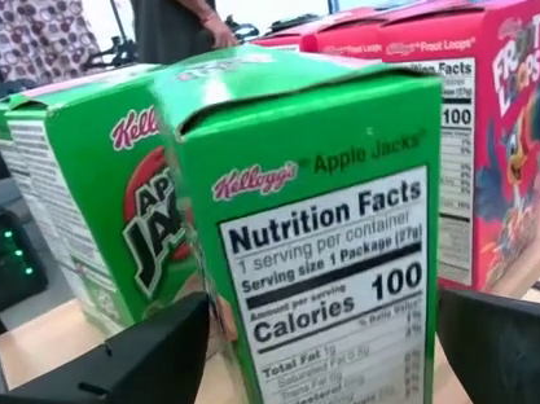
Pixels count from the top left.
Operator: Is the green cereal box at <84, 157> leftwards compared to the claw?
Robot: yes
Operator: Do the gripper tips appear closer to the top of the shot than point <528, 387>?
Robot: yes
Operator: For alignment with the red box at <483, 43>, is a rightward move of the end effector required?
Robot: yes
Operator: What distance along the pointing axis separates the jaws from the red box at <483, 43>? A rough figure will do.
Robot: 0.07m
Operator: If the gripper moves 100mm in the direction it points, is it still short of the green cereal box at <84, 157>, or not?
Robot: no
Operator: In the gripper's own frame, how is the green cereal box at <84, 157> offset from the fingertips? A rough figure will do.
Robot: left by 0.07m / up by 0.03m / forward by 0.04m
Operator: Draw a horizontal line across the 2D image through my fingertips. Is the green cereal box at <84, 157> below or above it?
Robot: above
